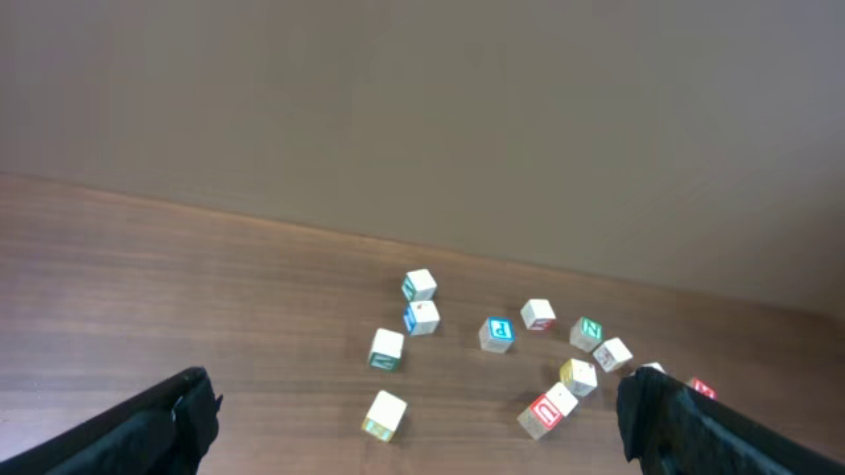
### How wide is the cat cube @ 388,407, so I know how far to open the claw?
3.0 cm.

